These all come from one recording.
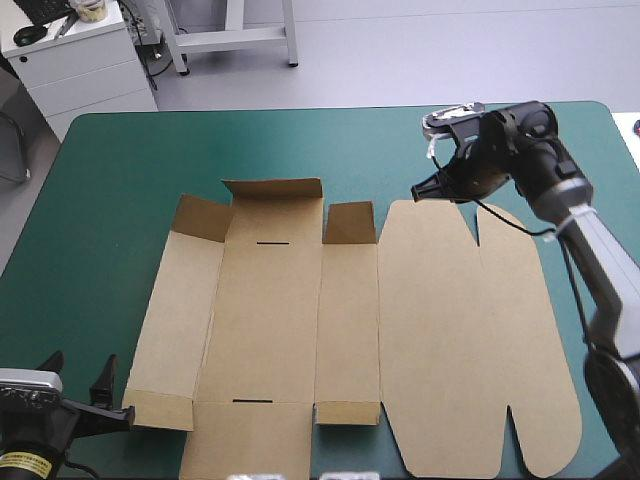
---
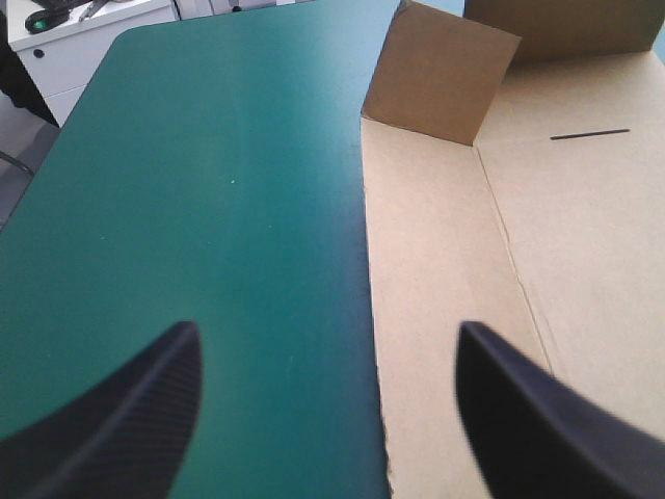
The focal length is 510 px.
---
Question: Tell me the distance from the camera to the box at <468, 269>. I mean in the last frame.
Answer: 31.7 cm

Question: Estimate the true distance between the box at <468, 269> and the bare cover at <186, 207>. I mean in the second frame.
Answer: 22.5 cm

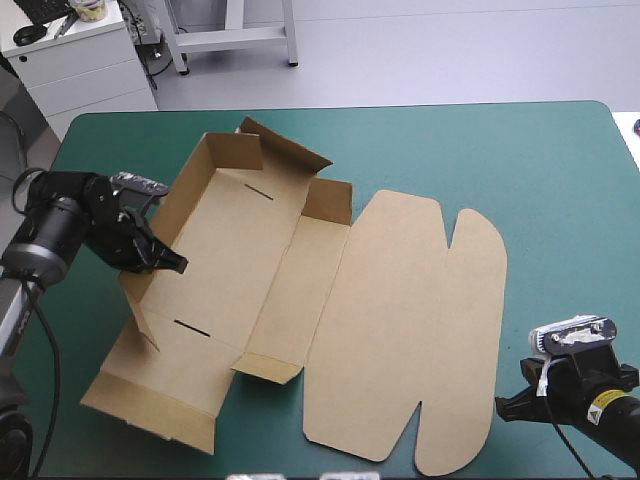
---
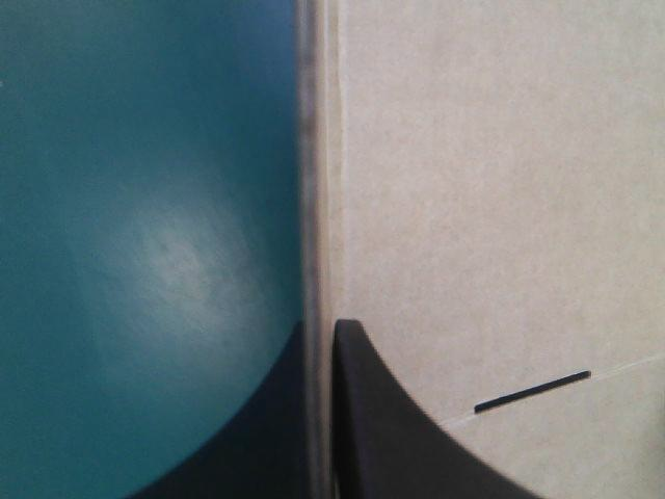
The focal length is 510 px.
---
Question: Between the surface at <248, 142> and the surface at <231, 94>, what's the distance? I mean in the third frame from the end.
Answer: 9.9 cm

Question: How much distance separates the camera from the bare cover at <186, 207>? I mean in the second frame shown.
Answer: 41.3 cm

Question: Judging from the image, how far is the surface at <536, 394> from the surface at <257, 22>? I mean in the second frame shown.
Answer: 66.4 cm

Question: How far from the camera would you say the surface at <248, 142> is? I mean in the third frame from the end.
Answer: 46.9 cm

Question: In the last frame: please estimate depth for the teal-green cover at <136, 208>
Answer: 24.8 cm

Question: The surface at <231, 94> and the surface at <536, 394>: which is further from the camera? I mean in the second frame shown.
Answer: the surface at <231, 94>

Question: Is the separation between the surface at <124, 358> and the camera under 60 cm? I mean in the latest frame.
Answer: yes

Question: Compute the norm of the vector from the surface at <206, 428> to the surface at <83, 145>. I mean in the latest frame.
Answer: 15.4 cm

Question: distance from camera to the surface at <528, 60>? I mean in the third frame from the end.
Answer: 48.6 cm

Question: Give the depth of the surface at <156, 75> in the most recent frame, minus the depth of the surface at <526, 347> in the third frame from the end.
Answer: -5.0 cm

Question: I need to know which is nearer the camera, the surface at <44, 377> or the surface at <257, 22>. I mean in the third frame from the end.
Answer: the surface at <44, 377>

